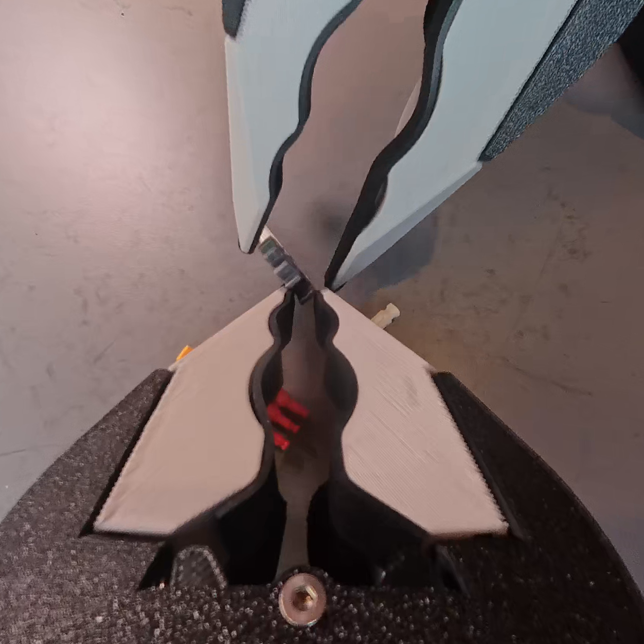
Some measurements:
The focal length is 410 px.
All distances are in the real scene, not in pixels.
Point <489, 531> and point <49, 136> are 22.8 cm apart.
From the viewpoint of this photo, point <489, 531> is 6.4 cm away.
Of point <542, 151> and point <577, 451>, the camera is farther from point <542, 151>.
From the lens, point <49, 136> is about 18.9 cm away.
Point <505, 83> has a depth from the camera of 10.9 cm.
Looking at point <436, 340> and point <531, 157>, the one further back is point <531, 157>.
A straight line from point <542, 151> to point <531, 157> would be 0.7 cm long.
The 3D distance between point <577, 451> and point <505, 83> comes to 12.6 cm.
